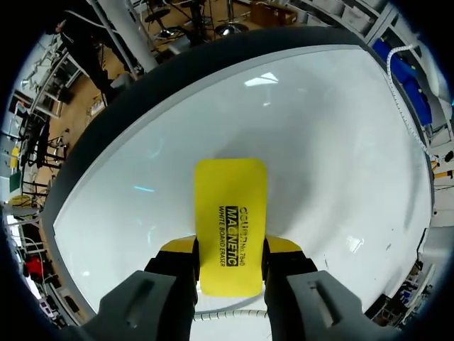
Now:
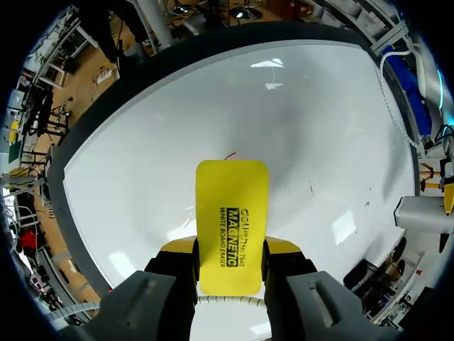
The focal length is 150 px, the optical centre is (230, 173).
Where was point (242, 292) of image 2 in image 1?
moved
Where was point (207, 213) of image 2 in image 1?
moved
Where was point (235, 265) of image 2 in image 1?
moved
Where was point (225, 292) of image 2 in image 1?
moved
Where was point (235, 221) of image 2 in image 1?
moved
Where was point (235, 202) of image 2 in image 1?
moved
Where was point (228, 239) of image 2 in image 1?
moved
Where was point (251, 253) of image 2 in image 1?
moved
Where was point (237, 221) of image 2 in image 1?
moved
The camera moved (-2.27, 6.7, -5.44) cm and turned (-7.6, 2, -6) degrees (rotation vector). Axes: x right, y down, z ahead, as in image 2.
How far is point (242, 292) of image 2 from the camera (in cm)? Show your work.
Match in image 1: it moved, so can't triangulate
Estimated depth ~ 8.5 cm
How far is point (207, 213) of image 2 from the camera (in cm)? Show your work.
Match in image 1: it moved, so can't triangulate
Estimated depth ~ 9.0 cm
